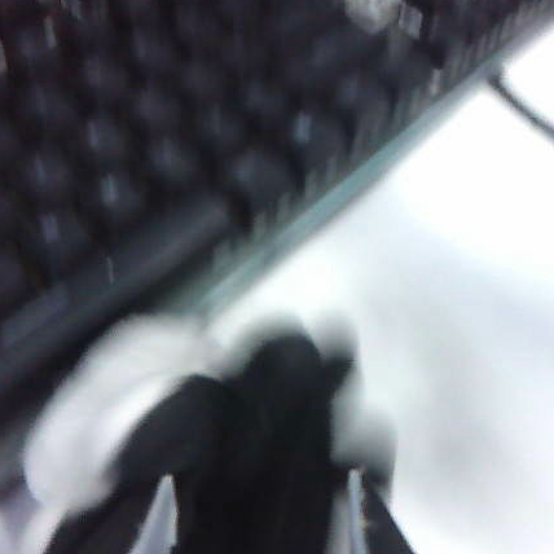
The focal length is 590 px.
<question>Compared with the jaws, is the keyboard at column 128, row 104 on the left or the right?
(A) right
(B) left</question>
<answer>B</answer>
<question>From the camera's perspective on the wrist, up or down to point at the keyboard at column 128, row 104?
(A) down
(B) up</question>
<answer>B</answer>
